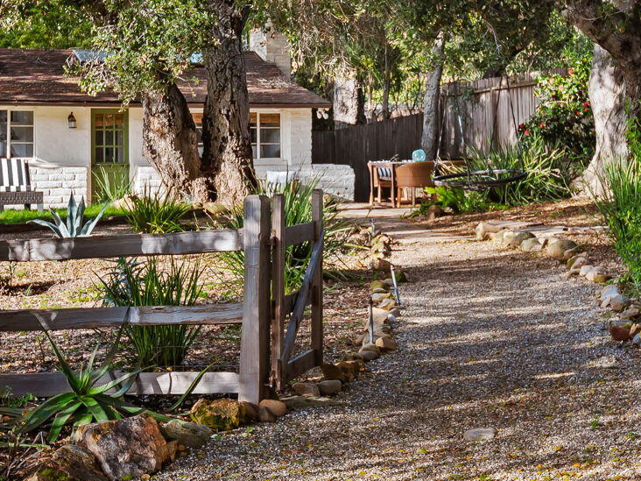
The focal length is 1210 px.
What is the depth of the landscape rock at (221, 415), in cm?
611.7
